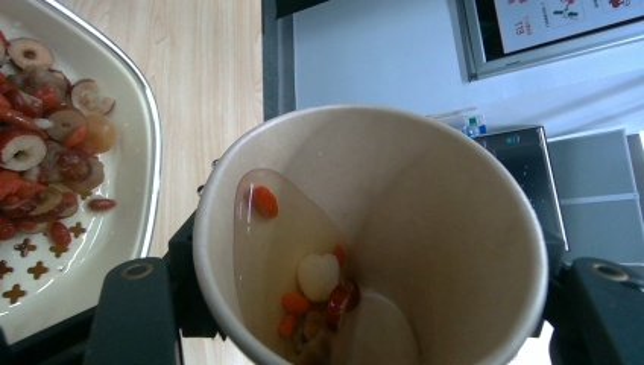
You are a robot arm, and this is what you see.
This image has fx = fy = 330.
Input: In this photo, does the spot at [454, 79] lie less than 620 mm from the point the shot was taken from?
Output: No.
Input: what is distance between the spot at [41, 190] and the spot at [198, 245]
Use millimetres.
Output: 104
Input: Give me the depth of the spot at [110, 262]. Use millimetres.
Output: 154
